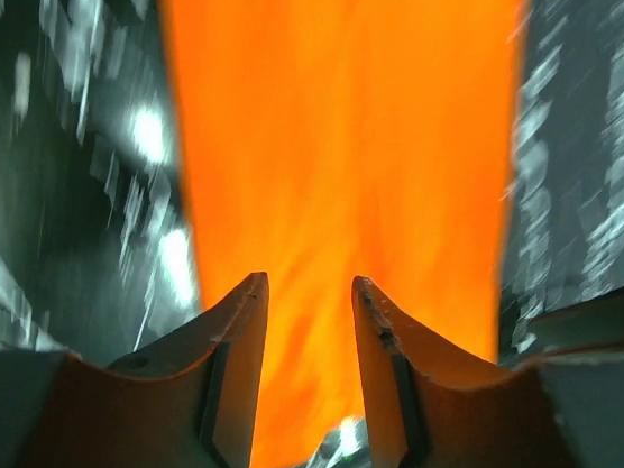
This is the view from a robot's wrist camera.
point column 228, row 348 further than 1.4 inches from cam Yes
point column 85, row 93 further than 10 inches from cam No
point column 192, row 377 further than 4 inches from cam No
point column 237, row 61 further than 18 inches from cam No
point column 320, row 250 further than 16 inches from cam No
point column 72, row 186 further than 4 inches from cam Yes
